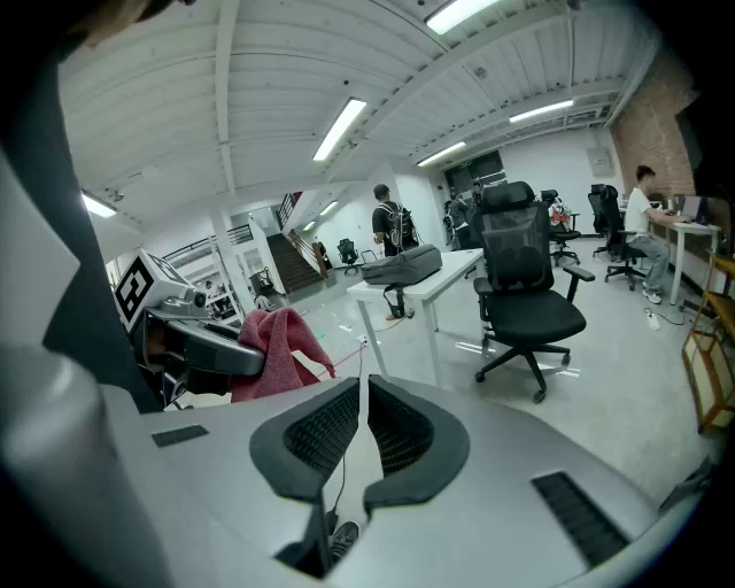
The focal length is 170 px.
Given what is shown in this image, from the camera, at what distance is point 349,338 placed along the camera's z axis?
2136 mm

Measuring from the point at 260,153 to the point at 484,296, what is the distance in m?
3.38

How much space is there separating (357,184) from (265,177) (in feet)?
8.81

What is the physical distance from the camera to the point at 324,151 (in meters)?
2.06

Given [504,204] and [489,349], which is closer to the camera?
[504,204]

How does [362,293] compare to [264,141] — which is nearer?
[362,293]

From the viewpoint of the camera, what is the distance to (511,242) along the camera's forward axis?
0.90 m

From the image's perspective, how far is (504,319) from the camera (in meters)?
0.78

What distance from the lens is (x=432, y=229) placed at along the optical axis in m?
4.52

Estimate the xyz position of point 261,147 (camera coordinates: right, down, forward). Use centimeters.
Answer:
(-152.7, -213.8, 193.5)

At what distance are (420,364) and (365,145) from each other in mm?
3861

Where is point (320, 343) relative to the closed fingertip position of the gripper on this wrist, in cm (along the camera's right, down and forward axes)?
(-54.9, 65.2, 208.1)

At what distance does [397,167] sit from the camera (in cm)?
376.4

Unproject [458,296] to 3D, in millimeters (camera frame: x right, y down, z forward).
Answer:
(1304, 90, 2199)

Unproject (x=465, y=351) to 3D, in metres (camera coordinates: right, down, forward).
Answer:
(0.837, 0.506, 1.258)

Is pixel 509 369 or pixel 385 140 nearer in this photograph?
pixel 509 369

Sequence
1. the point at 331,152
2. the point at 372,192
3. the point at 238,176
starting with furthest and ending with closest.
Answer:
the point at 372,192, the point at 331,152, the point at 238,176

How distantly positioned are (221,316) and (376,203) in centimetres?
448.4

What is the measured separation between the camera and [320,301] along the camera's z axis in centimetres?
398.7

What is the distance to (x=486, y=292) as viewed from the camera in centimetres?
75.4

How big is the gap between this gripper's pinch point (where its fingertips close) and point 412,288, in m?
0.68

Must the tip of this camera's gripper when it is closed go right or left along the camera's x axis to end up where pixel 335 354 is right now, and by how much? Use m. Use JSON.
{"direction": "left", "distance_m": 0.302}

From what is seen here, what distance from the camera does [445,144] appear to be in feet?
9.96

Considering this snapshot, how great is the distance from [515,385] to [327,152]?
3280 mm

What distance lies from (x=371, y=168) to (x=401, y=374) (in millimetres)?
4768

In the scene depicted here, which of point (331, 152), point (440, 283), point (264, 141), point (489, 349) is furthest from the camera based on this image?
point (331, 152)

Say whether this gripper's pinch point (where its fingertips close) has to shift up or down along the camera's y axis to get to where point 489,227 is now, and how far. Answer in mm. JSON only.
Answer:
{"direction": "up", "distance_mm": 467}
